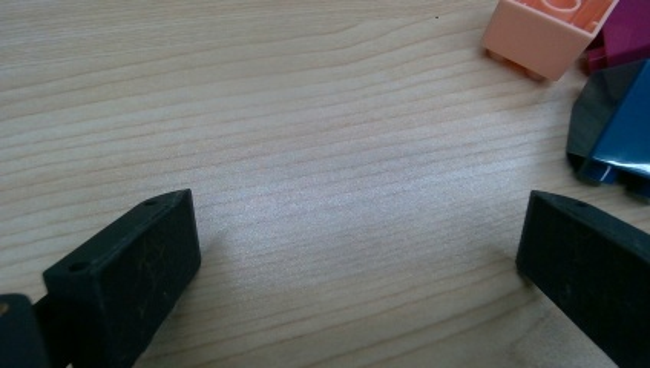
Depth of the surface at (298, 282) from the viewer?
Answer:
approx. 9.4 cm
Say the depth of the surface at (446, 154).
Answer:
approx. 11.3 cm
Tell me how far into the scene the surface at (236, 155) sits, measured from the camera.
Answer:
approx. 11.2 cm
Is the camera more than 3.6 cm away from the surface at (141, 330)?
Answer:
yes
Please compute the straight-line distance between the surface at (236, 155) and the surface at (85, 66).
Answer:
approx. 7.7 cm
